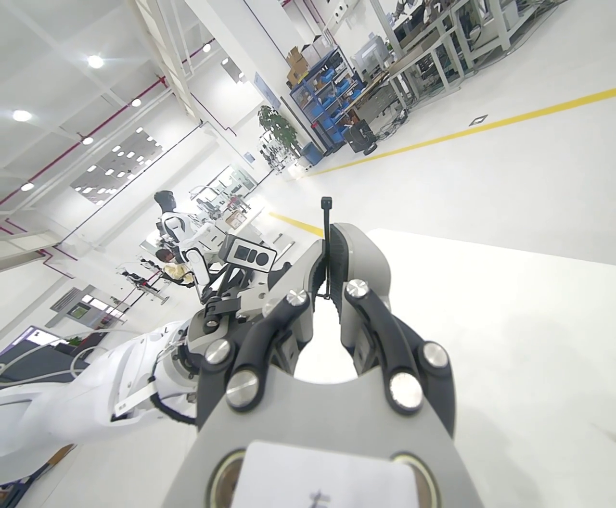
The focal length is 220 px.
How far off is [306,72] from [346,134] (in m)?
1.84

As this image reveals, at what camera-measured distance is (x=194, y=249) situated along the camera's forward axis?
2.64 metres

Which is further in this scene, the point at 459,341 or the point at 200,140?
the point at 200,140

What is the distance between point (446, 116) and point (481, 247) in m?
2.78

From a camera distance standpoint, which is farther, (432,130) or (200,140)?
(200,140)

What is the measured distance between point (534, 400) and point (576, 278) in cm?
16.5

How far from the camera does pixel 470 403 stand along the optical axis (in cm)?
25.6

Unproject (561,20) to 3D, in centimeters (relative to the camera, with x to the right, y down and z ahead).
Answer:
(253.3, -233.7, 227.0)

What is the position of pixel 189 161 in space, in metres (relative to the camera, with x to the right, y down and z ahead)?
(-4.301, -2.384, 6.735)

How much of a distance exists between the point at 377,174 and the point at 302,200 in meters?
1.73

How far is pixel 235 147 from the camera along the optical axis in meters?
7.00

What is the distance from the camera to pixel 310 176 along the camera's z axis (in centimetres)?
510.1

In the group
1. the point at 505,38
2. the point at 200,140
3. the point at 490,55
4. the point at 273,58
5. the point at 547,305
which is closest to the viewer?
the point at 547,305

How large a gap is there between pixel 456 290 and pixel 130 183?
8.75 meters

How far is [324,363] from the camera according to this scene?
16.67 inches

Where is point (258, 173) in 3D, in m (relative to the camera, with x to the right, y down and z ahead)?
(-2.354, -2.213, 7.378)

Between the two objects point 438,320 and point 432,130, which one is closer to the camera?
point 438,320

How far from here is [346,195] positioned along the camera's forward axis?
284.3 centimetres

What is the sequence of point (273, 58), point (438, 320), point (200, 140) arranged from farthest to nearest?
point (200, 140), point (273, 58), point (438, 320)

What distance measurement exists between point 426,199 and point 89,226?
8.98 meters

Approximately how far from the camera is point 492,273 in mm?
347

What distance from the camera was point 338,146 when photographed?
5183 mm

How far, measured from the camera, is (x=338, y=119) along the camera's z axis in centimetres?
478.4
